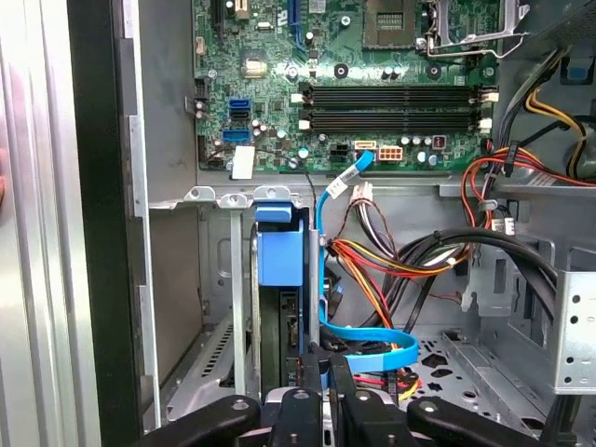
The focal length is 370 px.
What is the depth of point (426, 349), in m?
0.318
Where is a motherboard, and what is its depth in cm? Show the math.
Pixel: (307, 84)
Opposite edges: (196, 88), (493, 88)
Apparent size = 493 - 196 = 297 px
Physical size ~ 24.1 cm
Depth = focal length * physical size / apparent size = 370 * 24.1 / 297 = 30.0 cm
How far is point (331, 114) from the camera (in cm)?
30.3
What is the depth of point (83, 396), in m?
0.369
